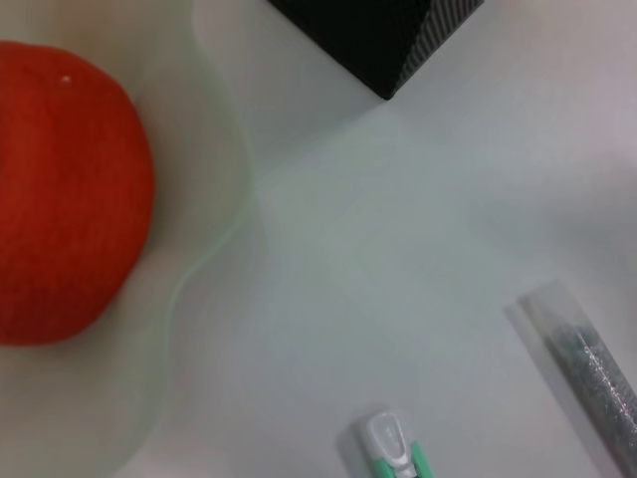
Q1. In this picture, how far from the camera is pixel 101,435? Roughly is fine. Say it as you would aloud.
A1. Eighteen centimetres.

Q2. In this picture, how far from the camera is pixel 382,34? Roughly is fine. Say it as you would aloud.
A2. Twenty centimetres.

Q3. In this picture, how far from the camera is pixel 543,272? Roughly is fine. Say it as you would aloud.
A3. Twenty-one centimetres.

